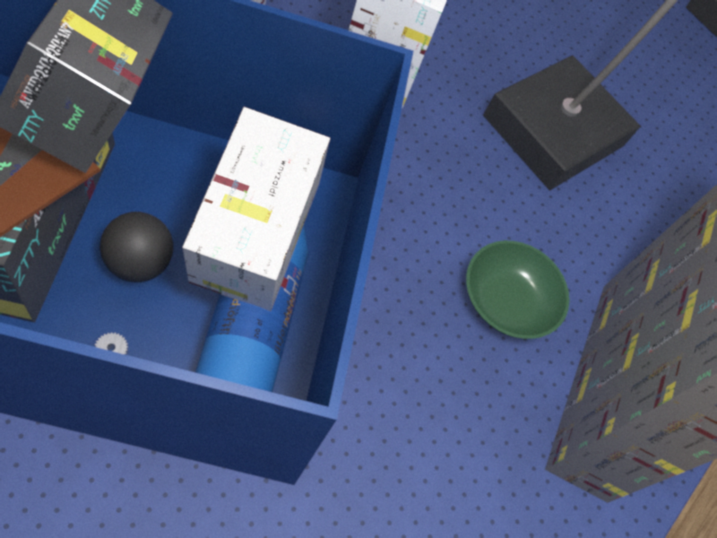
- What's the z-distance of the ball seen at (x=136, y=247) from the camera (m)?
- 0.584 m
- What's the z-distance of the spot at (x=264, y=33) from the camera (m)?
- 0.592 m
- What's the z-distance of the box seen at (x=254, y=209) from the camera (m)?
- 0.521 m
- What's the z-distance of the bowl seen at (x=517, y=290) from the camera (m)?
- 0.705 m
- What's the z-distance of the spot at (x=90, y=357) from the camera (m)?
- 0.423 m
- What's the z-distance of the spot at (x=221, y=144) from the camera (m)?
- 0.710 m
